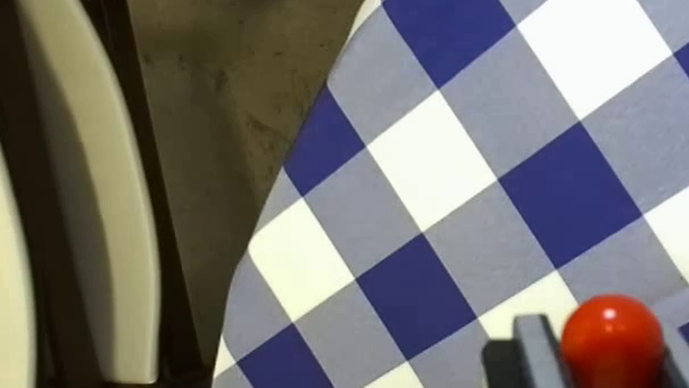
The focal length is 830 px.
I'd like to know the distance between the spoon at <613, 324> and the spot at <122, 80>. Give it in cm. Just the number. 102.4
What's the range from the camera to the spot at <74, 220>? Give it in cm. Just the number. 98.6
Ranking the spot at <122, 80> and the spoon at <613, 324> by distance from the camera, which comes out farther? spot at <122, 80>
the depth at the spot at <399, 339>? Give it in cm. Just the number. 37.0
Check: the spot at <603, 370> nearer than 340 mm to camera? Yes
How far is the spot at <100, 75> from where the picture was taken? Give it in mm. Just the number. 989
